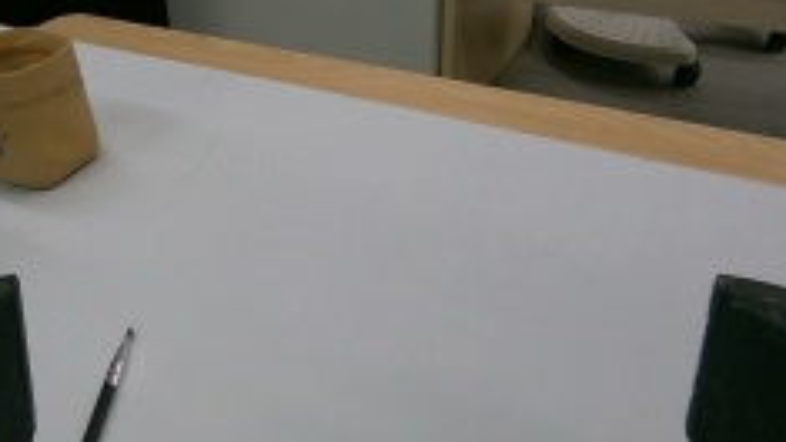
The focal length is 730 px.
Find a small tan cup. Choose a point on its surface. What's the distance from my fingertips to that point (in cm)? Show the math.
Where the fingertips would meet: pixel (350, 299), depth ≈ 11.2 cm
Small tan cup: pixel (21, 98), depth ≈ 41.2 cm
Forward = object depth - fingertip depth = 41.2 - 11.2 = 30.0 cm
Right of the fingertips ≈ -16.3 cm
Down from the fingertips ≈ -9.6 cm
Distance = √(forward² + right² + down²) = √(30.0² + (-16.3)² + (-9.6)²) = 35.5 cm
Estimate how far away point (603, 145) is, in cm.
46.9
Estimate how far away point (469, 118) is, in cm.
51.0
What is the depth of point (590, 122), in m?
0.497
